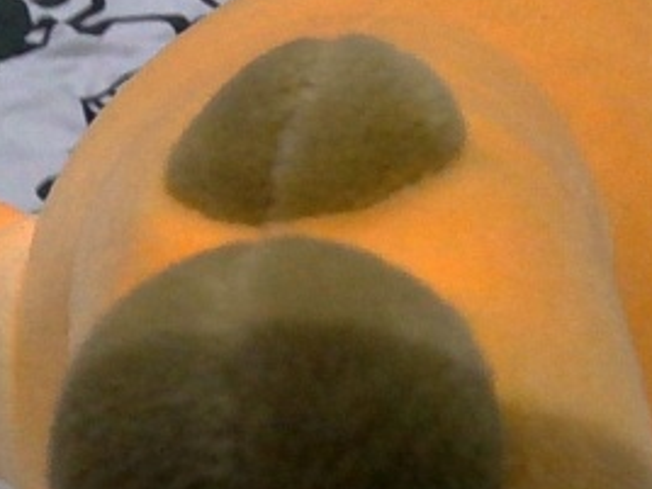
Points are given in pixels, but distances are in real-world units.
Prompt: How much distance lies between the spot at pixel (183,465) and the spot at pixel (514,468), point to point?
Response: 2.6 cm

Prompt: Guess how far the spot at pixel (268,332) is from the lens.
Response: 7.4 cm

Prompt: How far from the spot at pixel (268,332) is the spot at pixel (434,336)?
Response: 1.3 cm

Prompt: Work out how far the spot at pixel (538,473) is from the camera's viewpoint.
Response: 7.7 cm

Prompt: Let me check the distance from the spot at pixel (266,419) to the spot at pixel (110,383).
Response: 1.4 cm

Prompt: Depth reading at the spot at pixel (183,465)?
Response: 7.1 cm

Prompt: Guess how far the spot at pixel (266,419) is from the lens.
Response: 7.1 cm

